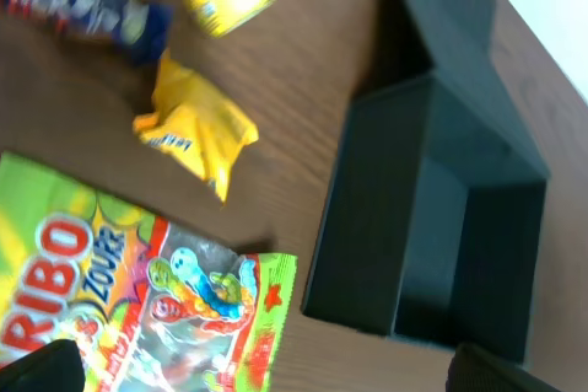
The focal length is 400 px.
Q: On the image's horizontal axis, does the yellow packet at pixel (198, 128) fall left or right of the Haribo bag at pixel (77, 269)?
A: Right
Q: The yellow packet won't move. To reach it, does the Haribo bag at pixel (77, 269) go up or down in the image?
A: Up
